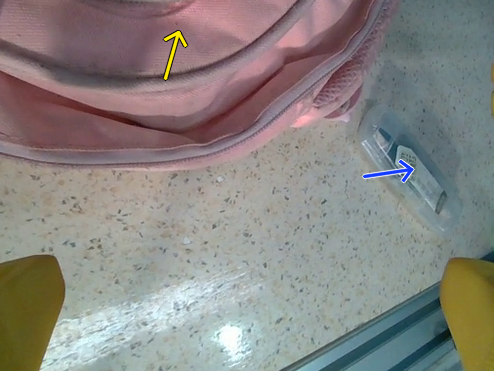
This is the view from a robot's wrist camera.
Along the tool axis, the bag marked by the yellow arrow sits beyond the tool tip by 0.070 meters.
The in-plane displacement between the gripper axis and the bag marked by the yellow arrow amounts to 0.026 meters left and 0.045 meters up.
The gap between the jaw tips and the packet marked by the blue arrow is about 0.245 meters.
